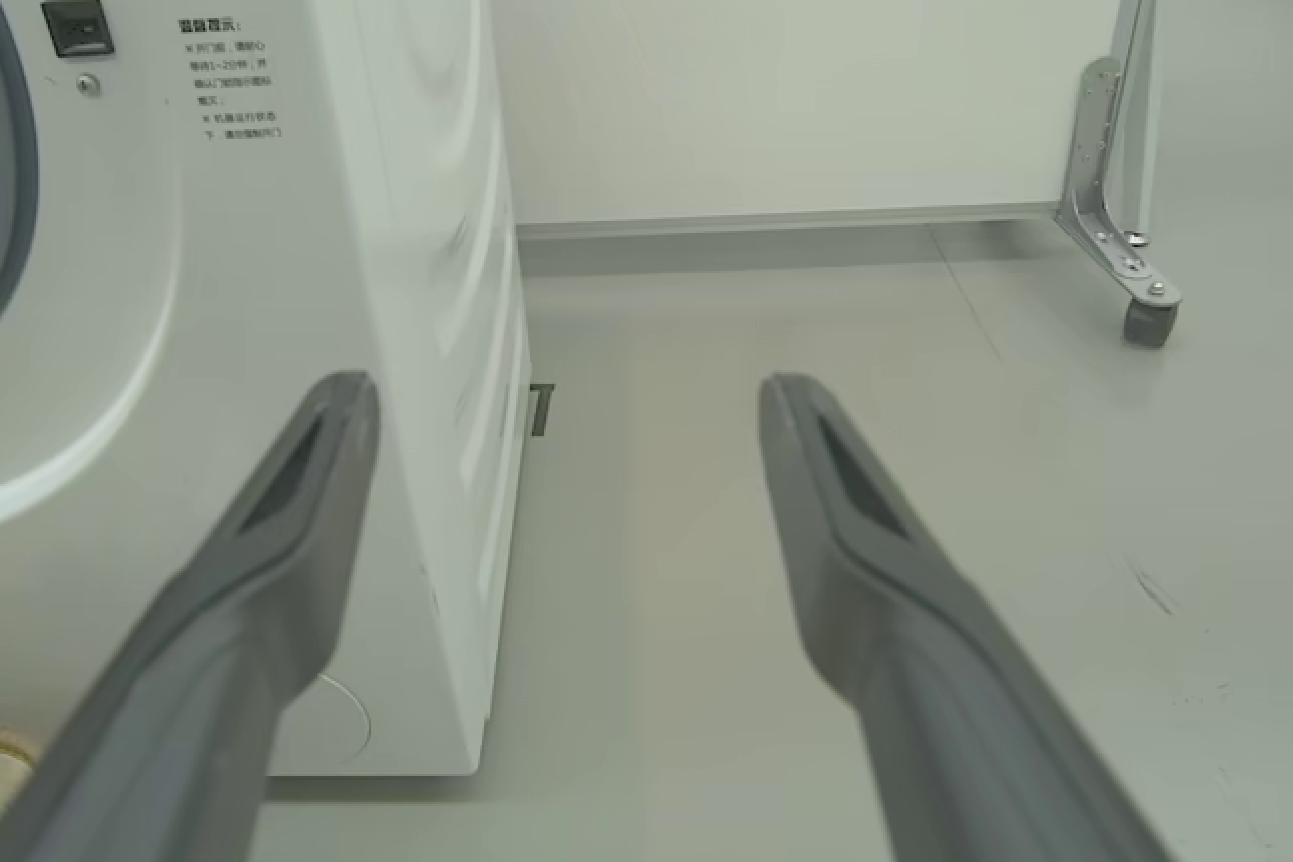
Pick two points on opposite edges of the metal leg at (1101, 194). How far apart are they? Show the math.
True size ≈ 24.9 cm
Edges: (1079, 104), (1140, 343)
Apparent size = √((1140 - 1079)² + (343 - 104)²) = 247 px
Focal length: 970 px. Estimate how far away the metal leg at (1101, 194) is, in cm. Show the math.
Distance = focal length · true size / apparent size = 970 · 24.9 / 247 = 97.8 cm
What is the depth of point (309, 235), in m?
0.382
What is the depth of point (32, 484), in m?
0.469
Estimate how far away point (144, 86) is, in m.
0.367
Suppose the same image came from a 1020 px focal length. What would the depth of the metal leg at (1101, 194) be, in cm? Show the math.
Distance = focal length · true size / apparent size = 1020 · 24.9 / 247 = 102.8 cm
